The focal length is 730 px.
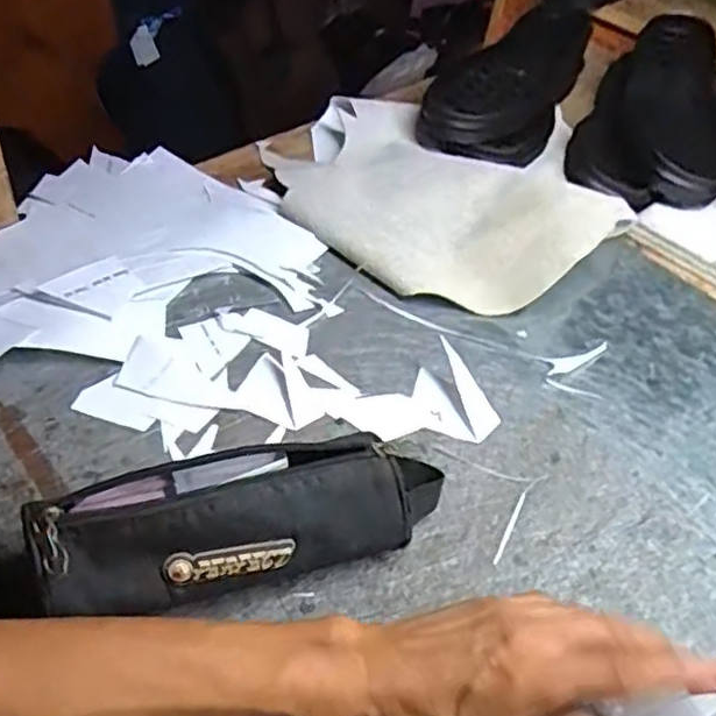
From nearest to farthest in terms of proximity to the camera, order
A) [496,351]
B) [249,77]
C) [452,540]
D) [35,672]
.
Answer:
[35,672] < [452,540] < [496,351] < [249,77]

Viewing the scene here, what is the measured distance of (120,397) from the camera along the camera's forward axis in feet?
1.679

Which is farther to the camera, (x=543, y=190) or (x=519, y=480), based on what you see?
(x=543, y=190)

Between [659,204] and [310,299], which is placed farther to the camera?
[659,204]

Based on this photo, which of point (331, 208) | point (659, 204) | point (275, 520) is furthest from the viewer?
point (659, 204)

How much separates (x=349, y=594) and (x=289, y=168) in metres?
0.447

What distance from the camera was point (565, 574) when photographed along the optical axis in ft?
1.574

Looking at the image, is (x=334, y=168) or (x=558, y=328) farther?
(x=334, y=168)

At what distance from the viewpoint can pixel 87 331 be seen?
53.1 cm

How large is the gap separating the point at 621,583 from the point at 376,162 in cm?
47.3

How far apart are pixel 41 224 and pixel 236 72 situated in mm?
1238

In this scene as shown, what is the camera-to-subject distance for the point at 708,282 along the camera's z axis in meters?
0.743

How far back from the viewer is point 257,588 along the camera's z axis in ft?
1.400

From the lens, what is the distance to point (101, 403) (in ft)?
1.649

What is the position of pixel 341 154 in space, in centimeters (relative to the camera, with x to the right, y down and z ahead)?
(-2.1, -20.4, 75.6)

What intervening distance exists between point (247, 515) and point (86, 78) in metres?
1.212

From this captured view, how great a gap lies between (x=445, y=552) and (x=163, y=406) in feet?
0.715

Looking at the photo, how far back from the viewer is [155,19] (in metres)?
1.266

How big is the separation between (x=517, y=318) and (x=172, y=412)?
1.008 feet

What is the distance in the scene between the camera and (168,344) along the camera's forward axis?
0.554 m

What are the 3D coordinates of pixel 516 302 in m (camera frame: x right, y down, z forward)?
(0.128, -0.045, 0.643)

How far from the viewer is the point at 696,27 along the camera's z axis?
89.2 cm

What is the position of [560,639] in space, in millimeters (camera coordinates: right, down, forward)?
(92, 133, 354)
